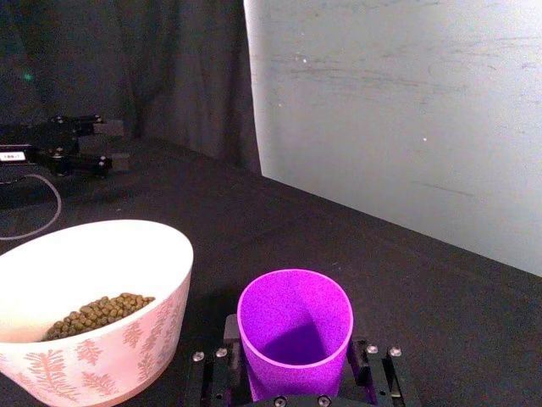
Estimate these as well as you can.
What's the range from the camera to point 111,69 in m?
About 0.774 metres.
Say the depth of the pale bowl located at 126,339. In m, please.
0.175 metres.
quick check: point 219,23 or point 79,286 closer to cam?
Point 79,286 is closest.
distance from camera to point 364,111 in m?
Maybe 0.724 metres.
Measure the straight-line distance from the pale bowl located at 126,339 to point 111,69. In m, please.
About 0.771 metres apart.
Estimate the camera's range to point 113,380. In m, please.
The camera is 0.187 metres from point 113,380.
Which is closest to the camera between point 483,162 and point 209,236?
Point 209,236 is closest.
